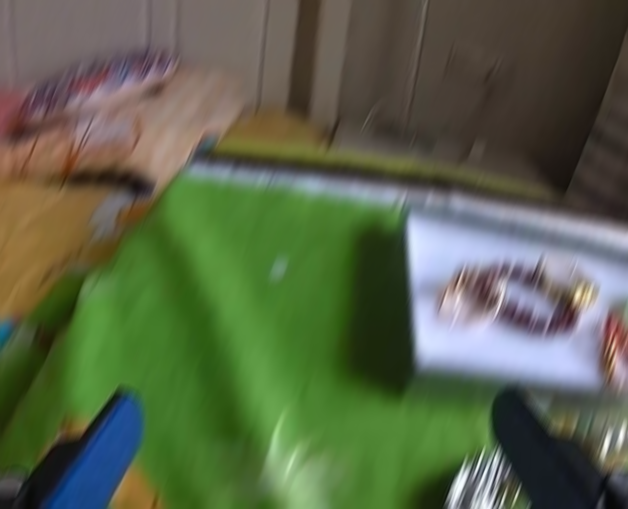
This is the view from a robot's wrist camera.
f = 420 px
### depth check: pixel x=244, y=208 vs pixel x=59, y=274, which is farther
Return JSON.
{"answer": "pixel x=59, y=274"}

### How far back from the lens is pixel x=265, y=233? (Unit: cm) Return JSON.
{"answer_cm": 32.7}

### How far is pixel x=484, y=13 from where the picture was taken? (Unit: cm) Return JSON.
{"answer_cm": 87.1}

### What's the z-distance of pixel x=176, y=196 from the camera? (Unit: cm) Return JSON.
{"answer_cm": 35.5}

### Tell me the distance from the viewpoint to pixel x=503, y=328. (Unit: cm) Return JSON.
{"answer_cm": 25.9}

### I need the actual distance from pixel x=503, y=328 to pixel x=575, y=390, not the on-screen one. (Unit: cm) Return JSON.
{"answer_cm": 7.7}

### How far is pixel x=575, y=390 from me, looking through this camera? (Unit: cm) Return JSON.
{"answer_cm": 18.7}

